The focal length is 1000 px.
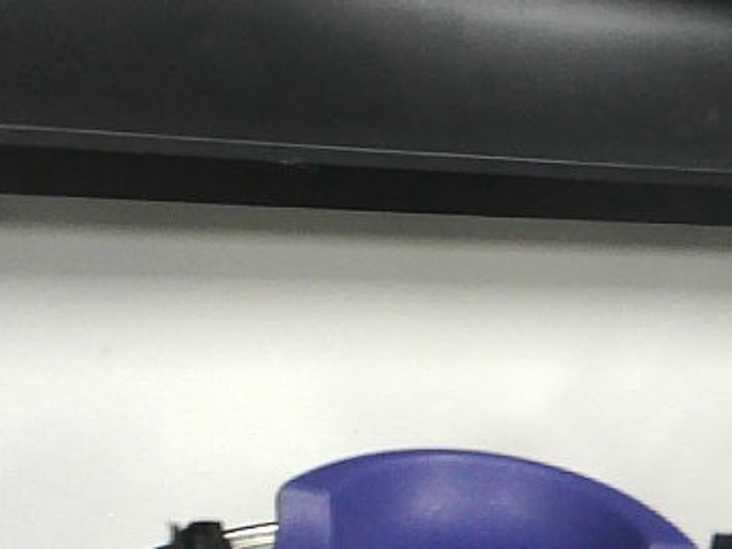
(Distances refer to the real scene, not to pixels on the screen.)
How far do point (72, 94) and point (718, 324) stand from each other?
0.977 ft

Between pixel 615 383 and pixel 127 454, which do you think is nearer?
pixel 127 454

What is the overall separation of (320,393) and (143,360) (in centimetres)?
7.3

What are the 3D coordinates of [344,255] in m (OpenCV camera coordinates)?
(-0.009, -0.008, 0.417)

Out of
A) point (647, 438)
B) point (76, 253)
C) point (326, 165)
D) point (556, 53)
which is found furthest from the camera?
point (647, 438)

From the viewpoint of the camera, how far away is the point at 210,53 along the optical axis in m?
0.344

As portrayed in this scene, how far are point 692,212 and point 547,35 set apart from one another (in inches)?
3.39

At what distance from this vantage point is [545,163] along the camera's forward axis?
35.1cm

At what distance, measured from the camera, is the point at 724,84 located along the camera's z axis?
384mm

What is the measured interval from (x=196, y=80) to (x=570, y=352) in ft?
0.681

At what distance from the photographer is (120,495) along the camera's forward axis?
0.422 metres

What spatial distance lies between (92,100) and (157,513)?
18.1 centimetres

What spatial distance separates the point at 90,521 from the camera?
422 millimetres

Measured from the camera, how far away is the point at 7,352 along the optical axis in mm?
400

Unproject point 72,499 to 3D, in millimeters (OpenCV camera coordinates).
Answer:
(-117, 91, 419)

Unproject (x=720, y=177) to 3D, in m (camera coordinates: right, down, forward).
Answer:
(0.132, -0.036, 0.364)

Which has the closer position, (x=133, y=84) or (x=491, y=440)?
(x=133, y=84)

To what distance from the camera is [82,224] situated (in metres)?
0.395

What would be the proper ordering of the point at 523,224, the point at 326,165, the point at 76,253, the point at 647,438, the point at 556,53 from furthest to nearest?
the point at 647,438, the point at 523,224, the point at 76,253, the point at 556,53, the point at 326,165

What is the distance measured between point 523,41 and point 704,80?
0.075 meters

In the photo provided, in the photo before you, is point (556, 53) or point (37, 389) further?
point (37, 389)

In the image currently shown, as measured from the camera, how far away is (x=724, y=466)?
478 mm

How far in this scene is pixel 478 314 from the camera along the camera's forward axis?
0.435 m
